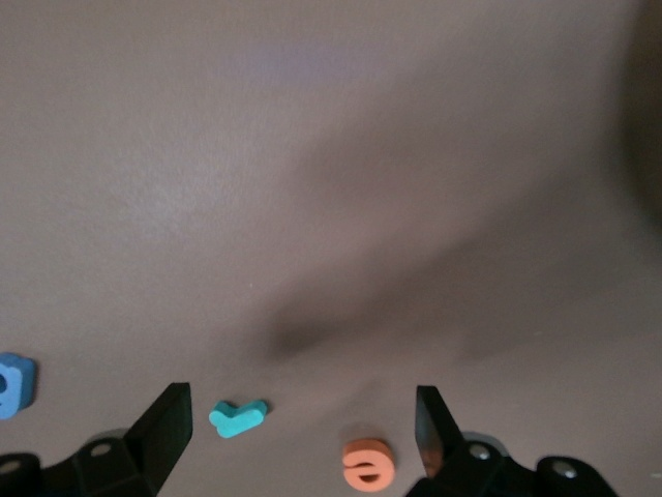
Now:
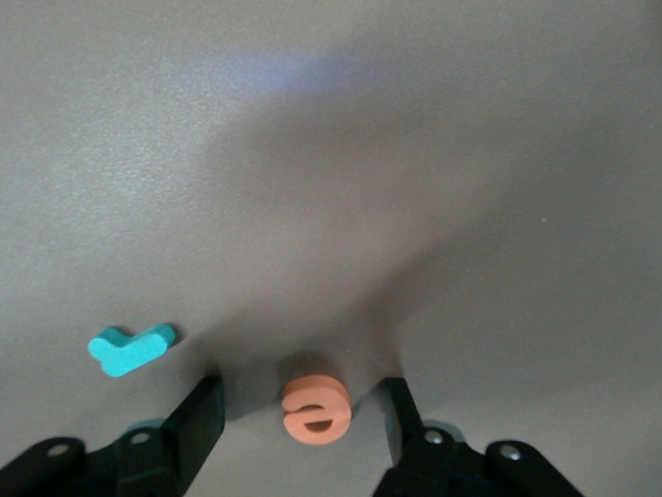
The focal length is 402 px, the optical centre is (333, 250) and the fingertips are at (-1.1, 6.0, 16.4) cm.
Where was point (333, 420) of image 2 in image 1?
[381, 474]
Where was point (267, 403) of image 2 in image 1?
[332, 461]
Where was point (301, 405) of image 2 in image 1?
[357, 463]
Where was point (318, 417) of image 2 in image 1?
[369, 472]
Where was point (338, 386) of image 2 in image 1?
[384, 449]
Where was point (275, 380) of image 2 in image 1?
[338, 444]
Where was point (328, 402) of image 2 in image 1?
[377, 461]
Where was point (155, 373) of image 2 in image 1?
[255, 437]
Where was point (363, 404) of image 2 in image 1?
[403, 461]
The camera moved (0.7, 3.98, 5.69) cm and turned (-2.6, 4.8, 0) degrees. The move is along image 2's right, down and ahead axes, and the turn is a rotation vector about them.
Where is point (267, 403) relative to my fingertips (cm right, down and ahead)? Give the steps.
In image 1: (332, 461)
Lens distortion: small
With the camera's turn undone = (332, 461) rotated by (2.6, -4.8, 0) degrees = (299, 439)
Shift in y = 439 - 403 = 36 px
Pixels from centre = 439 - 250 = 189 px
Depth = (focal length * move down - pixels from centre * move ahead) / shift = (402 * 3.98 - 189 * 5.69) / 36 = (1599.96 - 1075.41) / 36 = 524.55 / 36 = 14.6 cm
Right of the camera = (x - centre x) * depth / focal length = (267 - 333) * 14.6 / 402 = -2.4 cm
Down from the camera = (y - centre y) * depth / focal length = (403 - 250) * 14.6 / 402 = 5.6 cm
Offset = (right, down, depth) - fingertips = (-2.4, 5.6, 14.6) - (-1.1, 6.0, 16.4) = (-1.3, -0.4, -1.8) cm
Between the fingers? yes
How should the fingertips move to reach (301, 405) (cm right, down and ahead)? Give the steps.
In image 1: (357, 463)
Lens distortion: small
With the camera's turn undone = (357, 463) rotated by (2.6, -4.8, 0) degrees = (323, 440)
Shift in y = 440 - 405 = 35 px
Pixels from centre = 440 - 250 = 190 px
Depth = (focal length * move down - pixels from centre * move ahead) / shift = (402 * 3.98 - 190 * 5.69) / 35 = (1599.96 - 1081.1) / 35 = 518.86 / 35 = 14.8 cm
Right of the camera = (x - centre x) * depth / focal length = (301 - 333) * 14.8 / 402 = -1.2 cm
Down from the camera = (y - centre y) * depth / focal length = (405 - 250) * 14.8 / 402 = 5.7 cm
Offset = (right, down, depth) - fingertips = (-1.2, 5.7, 14.8) - (-1.1, 6.0, 16.4) = (-0.1, -0.3, -1.6) cm
Between the fingers? yes
